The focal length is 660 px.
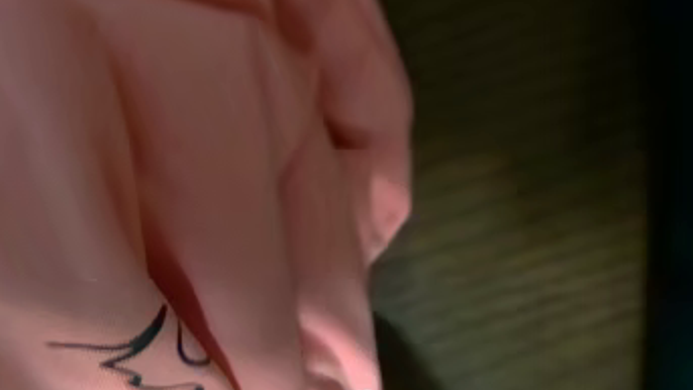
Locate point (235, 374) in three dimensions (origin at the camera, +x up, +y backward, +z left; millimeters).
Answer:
(-27, -94, 16)

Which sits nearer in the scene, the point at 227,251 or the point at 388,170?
the point at 227,251

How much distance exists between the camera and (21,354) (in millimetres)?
88

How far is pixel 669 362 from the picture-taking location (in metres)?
0.13

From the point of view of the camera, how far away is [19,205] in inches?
3.14

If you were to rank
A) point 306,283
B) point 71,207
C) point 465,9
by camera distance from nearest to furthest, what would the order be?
point 71,207 < point 306,283 < point 465,9

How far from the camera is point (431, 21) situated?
0.405 feet

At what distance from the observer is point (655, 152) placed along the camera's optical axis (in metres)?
0.13

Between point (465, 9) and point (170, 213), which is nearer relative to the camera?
point (170, 213)

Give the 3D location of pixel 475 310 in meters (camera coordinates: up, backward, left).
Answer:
(-0.024, -0.136, -0.026)

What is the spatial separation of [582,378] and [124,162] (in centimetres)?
10.6

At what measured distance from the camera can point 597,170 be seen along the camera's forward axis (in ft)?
0.44

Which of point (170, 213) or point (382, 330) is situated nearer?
point (170, 213)

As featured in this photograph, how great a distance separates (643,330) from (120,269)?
0.11 meters

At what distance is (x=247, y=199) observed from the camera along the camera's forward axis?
0.306ft

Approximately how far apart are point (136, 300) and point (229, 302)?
0.01 m

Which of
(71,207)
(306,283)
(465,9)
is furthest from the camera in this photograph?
(465,9)

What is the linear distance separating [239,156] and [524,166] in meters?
0.06

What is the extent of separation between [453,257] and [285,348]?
0.157ft

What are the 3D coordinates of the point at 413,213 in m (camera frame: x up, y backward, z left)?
(-0.004, -0.130, -0.012)

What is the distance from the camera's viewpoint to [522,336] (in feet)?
0.45

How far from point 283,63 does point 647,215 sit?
0.263 ft

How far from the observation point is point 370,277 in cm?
13.2
